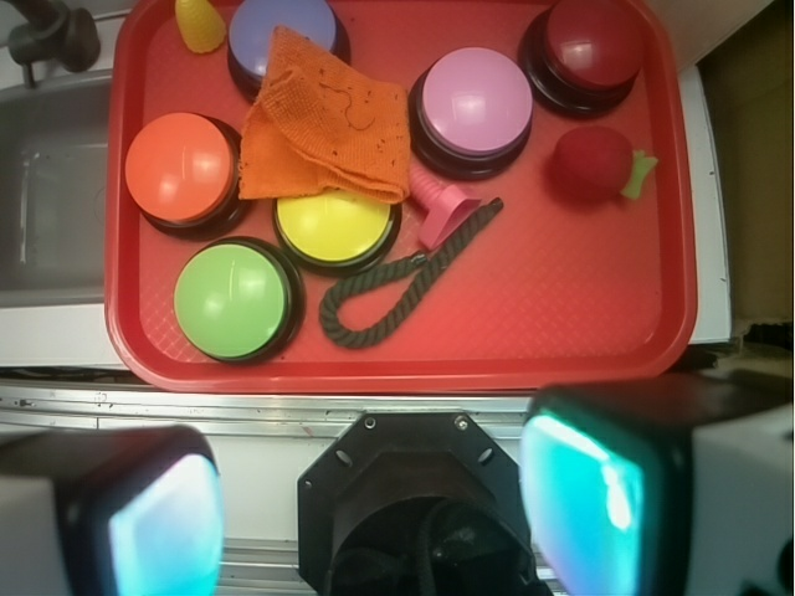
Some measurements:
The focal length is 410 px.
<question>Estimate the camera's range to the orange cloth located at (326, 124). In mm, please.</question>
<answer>About 221 mm</answer>
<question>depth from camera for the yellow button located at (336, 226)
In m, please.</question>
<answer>About 0.249 m</answer>
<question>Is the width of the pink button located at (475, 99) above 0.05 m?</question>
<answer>Yes</answer>
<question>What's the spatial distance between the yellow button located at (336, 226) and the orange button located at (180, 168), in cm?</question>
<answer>About 10.5 cm</answer>
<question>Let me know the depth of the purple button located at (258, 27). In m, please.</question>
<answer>About 0.256 m</answer>
